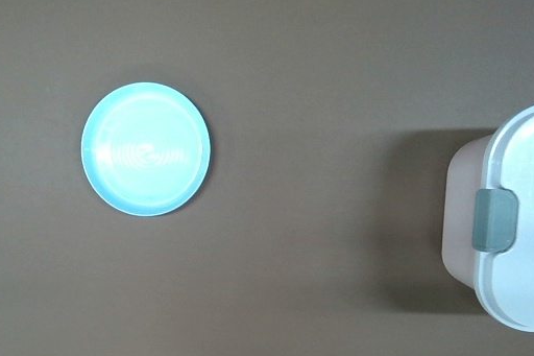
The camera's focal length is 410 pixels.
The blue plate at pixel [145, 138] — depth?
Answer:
57.6 centimeters
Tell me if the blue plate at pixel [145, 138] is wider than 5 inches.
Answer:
Yes
